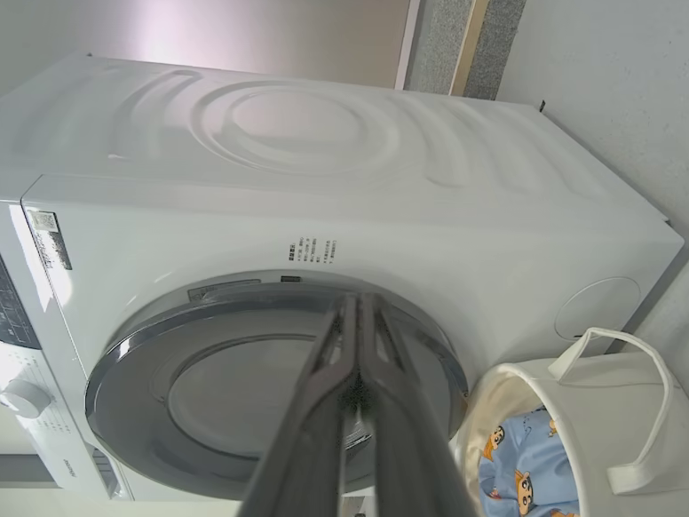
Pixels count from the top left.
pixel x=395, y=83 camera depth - 53 in.
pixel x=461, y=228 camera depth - 18 in.
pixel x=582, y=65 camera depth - 29 in.
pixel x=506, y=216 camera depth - 19 in.
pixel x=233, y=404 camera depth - 25 in.
